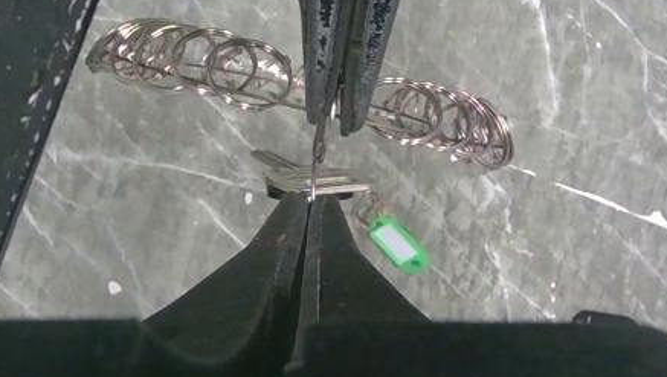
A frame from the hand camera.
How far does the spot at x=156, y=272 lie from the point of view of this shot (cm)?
44.9 cm
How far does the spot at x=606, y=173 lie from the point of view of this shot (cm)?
47.5 cm
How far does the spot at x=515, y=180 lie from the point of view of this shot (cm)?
46.7 cm
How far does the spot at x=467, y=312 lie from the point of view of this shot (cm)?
48.3 cm
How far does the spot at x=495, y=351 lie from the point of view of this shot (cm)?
3.3 cm
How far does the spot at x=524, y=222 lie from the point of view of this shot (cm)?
47.5 cm
